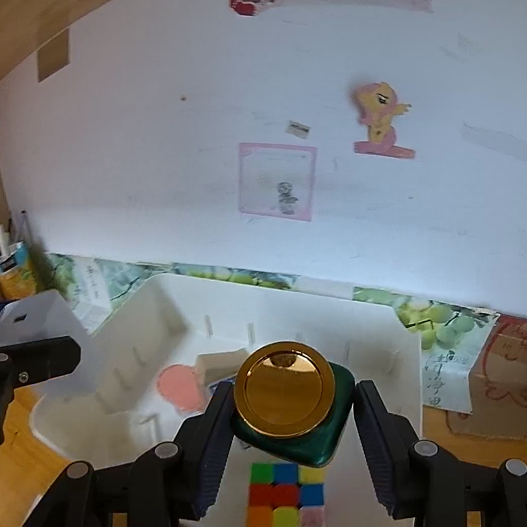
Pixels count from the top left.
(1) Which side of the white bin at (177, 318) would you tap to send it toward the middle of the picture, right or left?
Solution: left
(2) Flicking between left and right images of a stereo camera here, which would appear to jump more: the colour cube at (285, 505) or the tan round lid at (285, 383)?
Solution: the tan round lid
